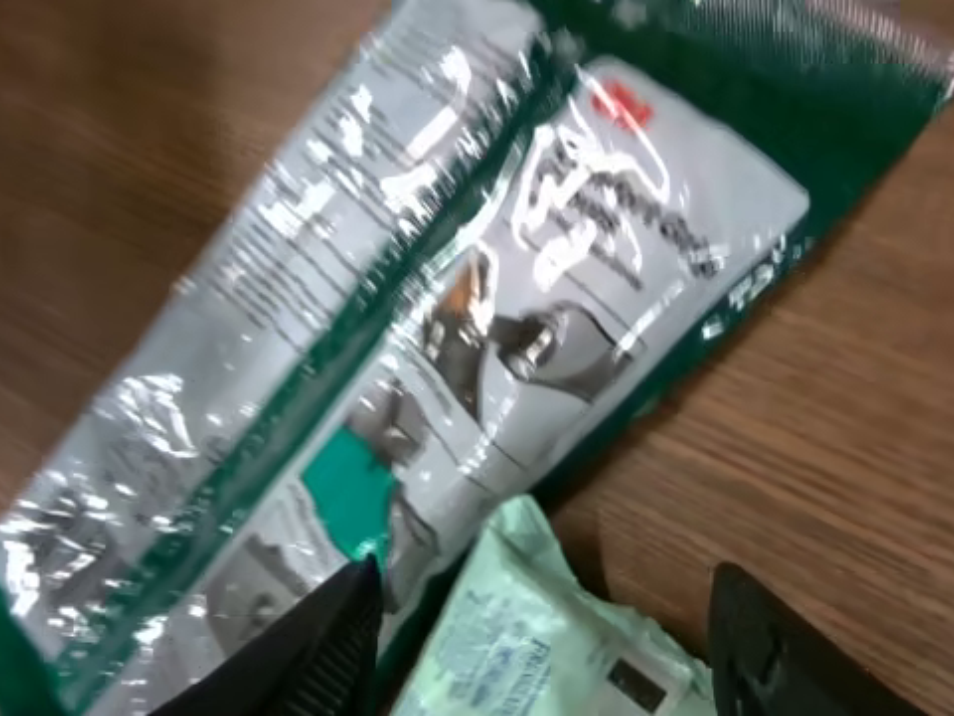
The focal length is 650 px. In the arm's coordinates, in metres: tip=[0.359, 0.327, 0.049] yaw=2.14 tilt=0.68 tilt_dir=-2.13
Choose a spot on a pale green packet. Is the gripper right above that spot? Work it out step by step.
Pale green packet: at (533, 637)
Spot straight below the gripper: (629, 549)
Error right in the picture ≈ -0.015 m
Error up in the picture ≈ -0.016 m
Picture right, in the arm's axes = (cos(yaw), sin(yaw)) = (cos(2.14), sin(2.14)) = (-0.539, 0.842)
Picture up, in the arm's axes = (-sin(yaw), cos(yaw)) = (-0.842, -0.539)
Move = error right × picture right + error up × picture up = -0.015 × (-0.539, 0.842) + (-0.016) × (-0.842, -0.539) = (0.022, -0.004) m
Goal = tip + move = (0.359, 0.327) + (0.022, -0.004) = (0.381, 0.323) m
Distance to move = √(0.022² + (-0.004)²) = 0.022 m
Lined up (within 0.02 m)? 0.022 ≥ 0.02, so no
